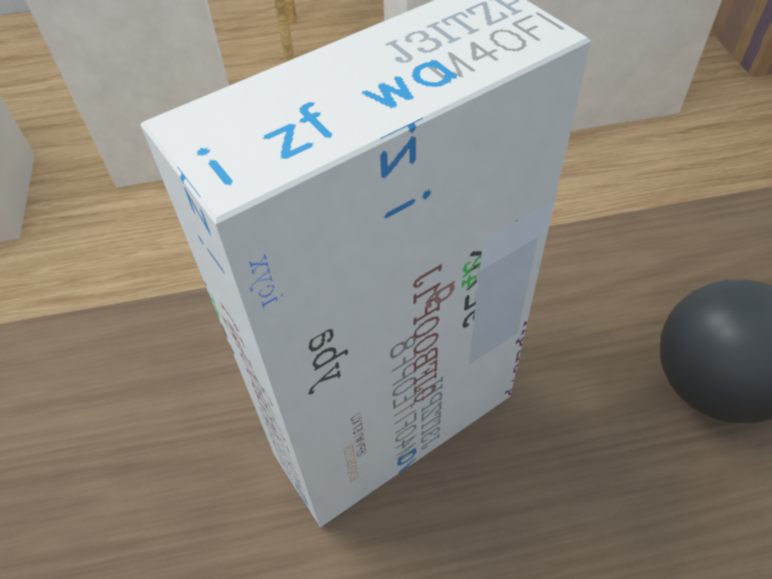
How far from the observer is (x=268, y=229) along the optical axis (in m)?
0.133

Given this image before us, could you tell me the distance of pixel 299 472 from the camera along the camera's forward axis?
220 millimetres

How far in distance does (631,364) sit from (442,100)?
0.645 ft

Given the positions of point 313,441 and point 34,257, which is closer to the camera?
point 313,441

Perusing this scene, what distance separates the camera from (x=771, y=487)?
0.261 metres

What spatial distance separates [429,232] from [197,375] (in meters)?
0.173

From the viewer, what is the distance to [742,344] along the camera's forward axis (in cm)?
24.1

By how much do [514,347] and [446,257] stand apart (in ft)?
0.281

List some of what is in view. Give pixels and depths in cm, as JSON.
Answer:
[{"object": "ball", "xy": [722, 351], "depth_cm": 24.4}]

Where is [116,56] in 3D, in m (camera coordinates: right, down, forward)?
(-0.565, -0.488, 1.410)

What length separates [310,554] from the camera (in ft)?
0.828

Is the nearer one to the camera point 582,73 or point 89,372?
point 582,73

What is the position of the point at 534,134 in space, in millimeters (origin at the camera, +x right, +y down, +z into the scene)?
(37, -38, 166)

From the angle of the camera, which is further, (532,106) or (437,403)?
(437,403)

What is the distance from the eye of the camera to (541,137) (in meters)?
0.169

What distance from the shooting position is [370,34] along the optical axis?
0.158 metres

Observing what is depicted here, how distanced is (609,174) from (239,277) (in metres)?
1.639

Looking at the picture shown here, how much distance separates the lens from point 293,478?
0.828 feet
